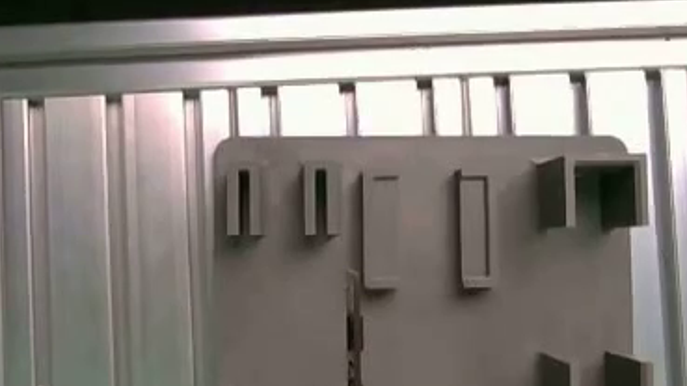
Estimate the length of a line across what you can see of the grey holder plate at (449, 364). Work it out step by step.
Actual size ~ 20.0 cm
Edges: (217, 366), (649, 364)
Size in pixels = sqrt((649 - 217)**2 + (366 - 364)**2) = 432 px
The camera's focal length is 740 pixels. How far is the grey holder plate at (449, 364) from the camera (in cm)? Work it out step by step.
Distance = focal length * actual size / size in pixels = 740 * 20.0 / 432 = 34.3 cm
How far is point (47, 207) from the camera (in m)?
0.369
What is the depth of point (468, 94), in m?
0.377
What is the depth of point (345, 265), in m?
0.364
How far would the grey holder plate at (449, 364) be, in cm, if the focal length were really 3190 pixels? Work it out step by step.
Distance = focal length * actual size / size in pixels = 3190 * 20.0 / 432 = 147.7 cm
